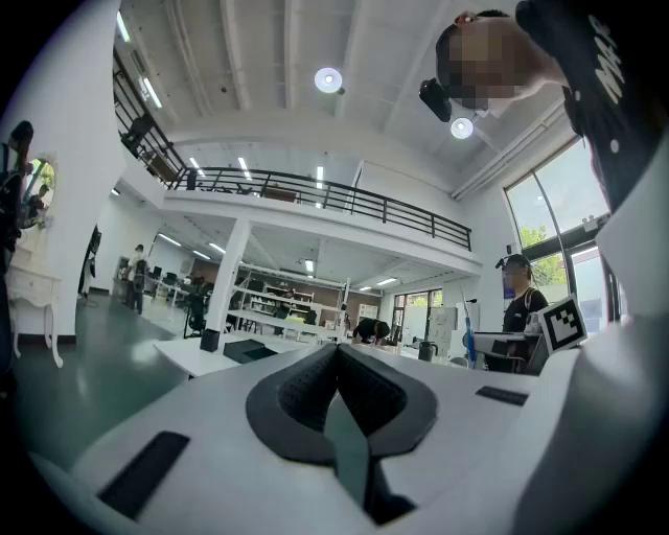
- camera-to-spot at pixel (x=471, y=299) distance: 3.32 m
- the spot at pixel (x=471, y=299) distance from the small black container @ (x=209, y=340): 5.03 m
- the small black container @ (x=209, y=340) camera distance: 0.75 m
